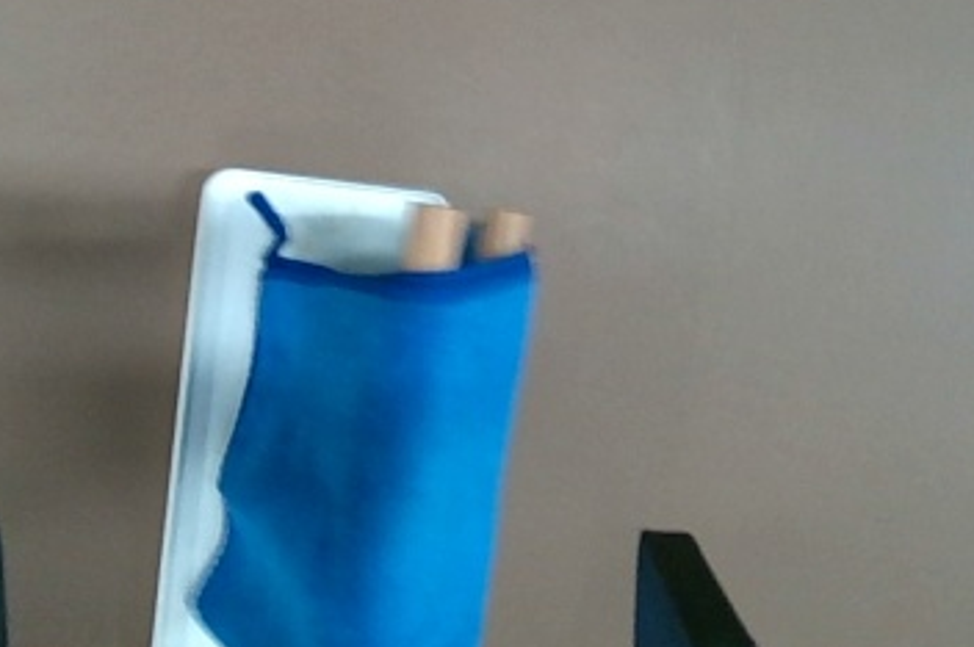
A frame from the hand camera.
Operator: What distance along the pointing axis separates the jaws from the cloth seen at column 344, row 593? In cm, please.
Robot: Around 14.8 cm
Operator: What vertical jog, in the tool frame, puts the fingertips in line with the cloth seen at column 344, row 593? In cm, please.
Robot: 7.1 cm down
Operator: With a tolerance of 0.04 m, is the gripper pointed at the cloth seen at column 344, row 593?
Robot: Nope
